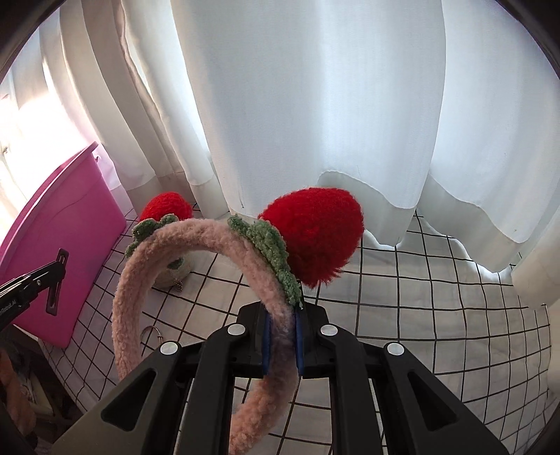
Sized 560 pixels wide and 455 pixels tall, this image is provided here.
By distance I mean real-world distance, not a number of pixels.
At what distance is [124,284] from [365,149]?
0.223 metres

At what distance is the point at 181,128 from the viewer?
0.735 feet

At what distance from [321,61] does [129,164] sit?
1.123 ft

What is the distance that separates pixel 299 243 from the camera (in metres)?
0.105

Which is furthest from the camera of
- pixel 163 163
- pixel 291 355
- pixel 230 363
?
pixel 163 163

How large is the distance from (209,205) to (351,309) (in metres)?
0.243

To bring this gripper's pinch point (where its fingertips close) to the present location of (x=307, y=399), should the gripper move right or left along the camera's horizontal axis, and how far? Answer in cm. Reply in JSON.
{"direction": "right", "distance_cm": 2.2}

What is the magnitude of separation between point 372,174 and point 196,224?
0.595 ft

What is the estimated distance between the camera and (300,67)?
144 mm

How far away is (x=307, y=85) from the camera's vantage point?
15.7 centimetres

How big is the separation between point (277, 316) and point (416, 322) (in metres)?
0.176

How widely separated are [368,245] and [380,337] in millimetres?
119

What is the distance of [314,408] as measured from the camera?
5.68 inches

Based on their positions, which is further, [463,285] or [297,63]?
[463,285]

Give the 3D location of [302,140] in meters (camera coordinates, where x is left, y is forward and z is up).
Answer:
(-0.021, 0.198, 0.097)

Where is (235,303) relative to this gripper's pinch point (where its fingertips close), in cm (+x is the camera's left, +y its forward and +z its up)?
(5.2, 10.0, -3.6)

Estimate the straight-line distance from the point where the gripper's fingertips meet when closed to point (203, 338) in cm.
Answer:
13.2

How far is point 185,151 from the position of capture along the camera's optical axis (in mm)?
242

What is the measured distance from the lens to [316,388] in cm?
15.7

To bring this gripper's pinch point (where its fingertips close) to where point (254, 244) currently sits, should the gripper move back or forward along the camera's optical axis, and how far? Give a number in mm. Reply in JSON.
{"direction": "back", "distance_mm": 31}

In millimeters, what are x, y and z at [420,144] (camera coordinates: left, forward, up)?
(-128, 155, 86)

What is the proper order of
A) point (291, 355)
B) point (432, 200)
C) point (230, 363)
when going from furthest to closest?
1. point (432, 200)
2. point (291, 355)
3. point (230, 363)

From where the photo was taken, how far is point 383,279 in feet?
0.727

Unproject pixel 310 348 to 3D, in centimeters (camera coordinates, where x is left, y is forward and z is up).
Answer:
(-1.1, 7.0, -4.0)

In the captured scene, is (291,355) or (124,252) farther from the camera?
(124,252)

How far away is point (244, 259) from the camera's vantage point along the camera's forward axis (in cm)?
9.4

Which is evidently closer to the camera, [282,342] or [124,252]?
[282,342]
